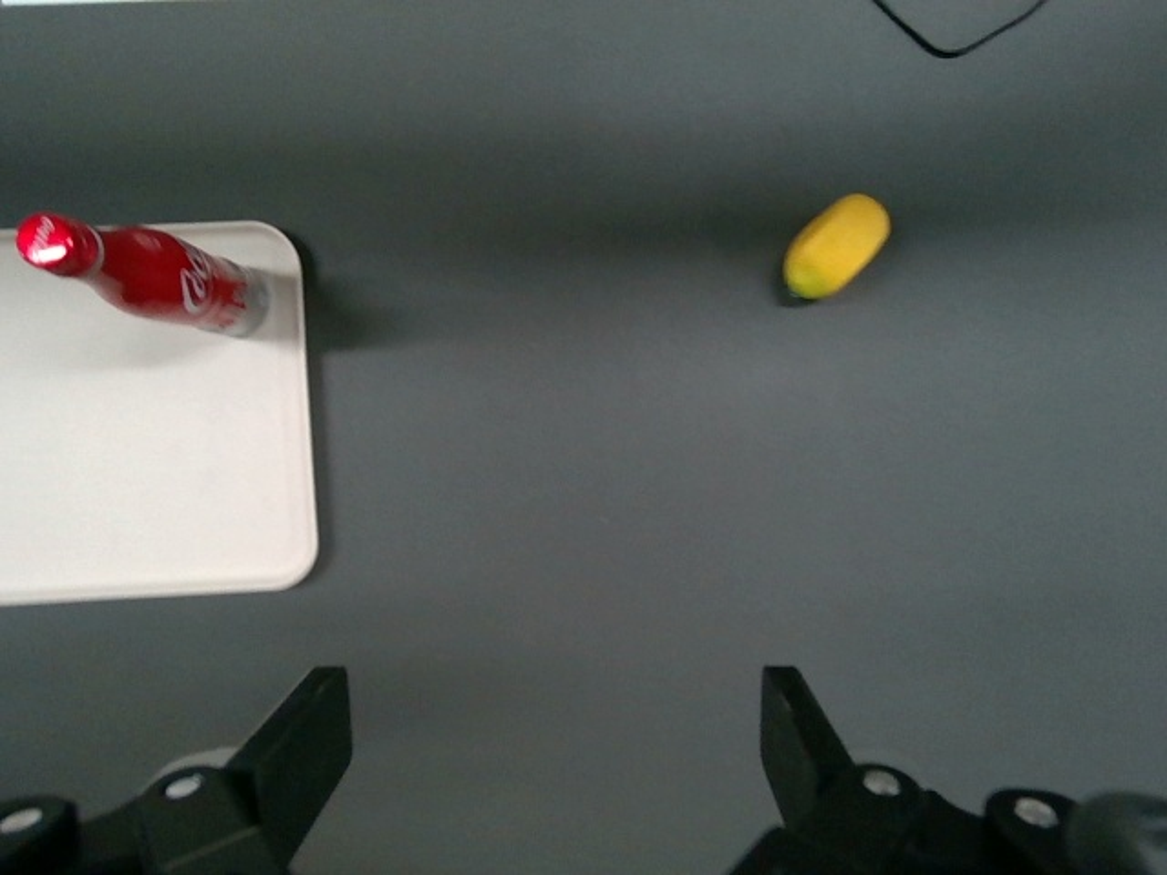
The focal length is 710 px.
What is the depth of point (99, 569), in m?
0.512
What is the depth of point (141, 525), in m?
0.512
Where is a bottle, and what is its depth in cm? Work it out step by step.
Pixel: (148, 272)
Edges: (128, 310), (155, 230)
Size in the image = √((155 - 128)² + (310 - 230)²) = 84 px
Real size ≈ 4.7 cm
Distance = focal length · real size / size in the image = 710 · 4.7 / 84 = 39.7 cm
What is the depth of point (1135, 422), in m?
0.545
